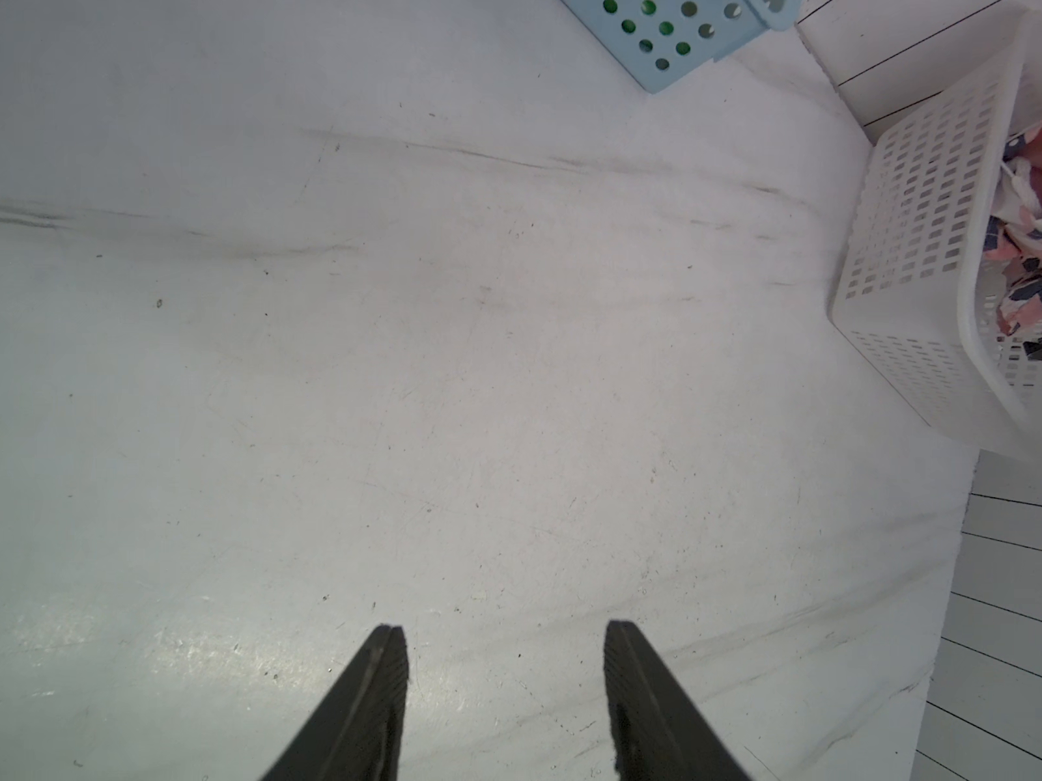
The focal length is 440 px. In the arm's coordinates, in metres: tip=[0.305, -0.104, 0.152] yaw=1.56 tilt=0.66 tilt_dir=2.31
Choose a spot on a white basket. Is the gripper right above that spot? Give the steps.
White basket: at (917, 297)
Spot straight below the gripper: (342, 488)
Error right in the image ≈ 0.388 m
Error up in the image ≈ 0.103 m
Image right, in the arm's axes = (cos(yaw), sin(yaw)) = (cos(1.56), sin(1.56)) = (0.011, 1.000)
Image up, in the arm's axes = (-sin(yaw), cos(yaw)) = (-1.000, 0.011)
Move = error right × image right + error up × image up = 0.388 × (0.011, 1.000) + 0.103 × (-1.000, 0.011) = (-0.099, 0.389) m
Goal = tip + move = (0.305, -0.104) + (-0.099, 0.389) = (0.206, 0.285) m
Distance to move = √((-0.099)² + 0.389²) = 0.401 m
Lined up (within 0.02 m)? 0.401 ≥ 0.02, so no
